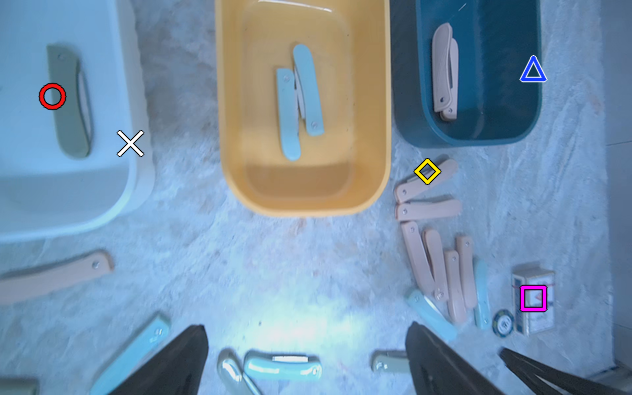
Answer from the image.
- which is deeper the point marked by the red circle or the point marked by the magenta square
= point marked by the magenta square
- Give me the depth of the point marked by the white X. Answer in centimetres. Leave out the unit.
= 16.9
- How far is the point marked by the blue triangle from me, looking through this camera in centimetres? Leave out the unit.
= 26.2
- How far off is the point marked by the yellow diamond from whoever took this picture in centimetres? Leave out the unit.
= 29.6
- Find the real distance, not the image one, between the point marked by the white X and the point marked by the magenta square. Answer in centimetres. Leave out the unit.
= 52.1
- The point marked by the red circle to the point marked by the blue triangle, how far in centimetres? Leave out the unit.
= 51.0
